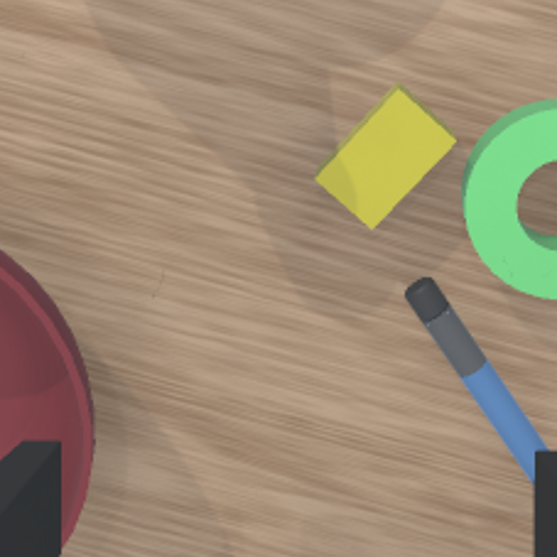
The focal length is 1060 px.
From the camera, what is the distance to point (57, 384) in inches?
15.72

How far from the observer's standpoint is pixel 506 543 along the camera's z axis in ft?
1.368

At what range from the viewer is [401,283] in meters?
0.388

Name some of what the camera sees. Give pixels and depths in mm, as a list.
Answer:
- block (386, 155): 354 mm
- marker (477, 371): 383 mm

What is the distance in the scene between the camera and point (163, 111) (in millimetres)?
376

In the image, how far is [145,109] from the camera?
1.235 ft

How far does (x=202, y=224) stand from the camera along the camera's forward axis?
1.274 feet
